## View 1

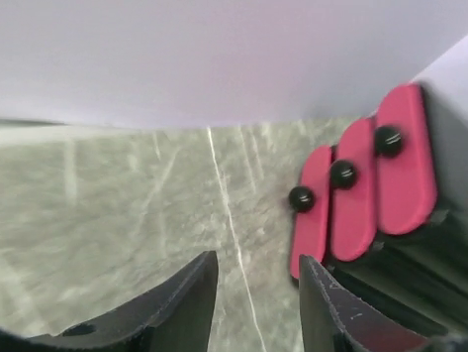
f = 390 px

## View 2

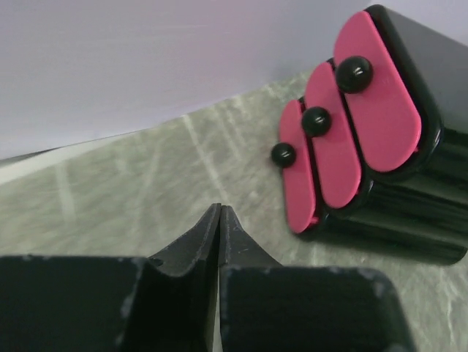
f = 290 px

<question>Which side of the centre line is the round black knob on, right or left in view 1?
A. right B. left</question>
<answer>A</answer>
